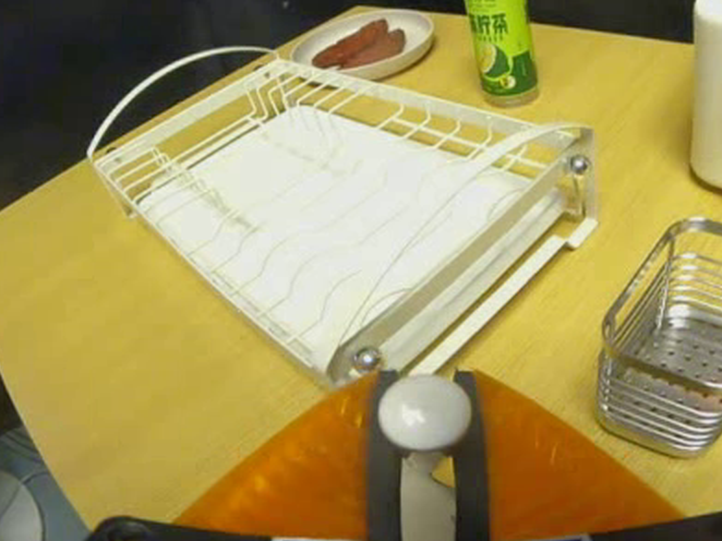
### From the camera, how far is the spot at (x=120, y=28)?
approx. 96.5 centimeters

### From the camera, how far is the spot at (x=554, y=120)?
approx. 54.2 centimeters

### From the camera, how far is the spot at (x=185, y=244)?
approx. 52.0 centimeters

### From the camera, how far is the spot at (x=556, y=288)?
approx. 38.9 centimeters

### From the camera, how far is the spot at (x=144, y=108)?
approx. 107.8 centimeters

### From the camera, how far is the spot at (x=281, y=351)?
approx. 41.2 centimeters

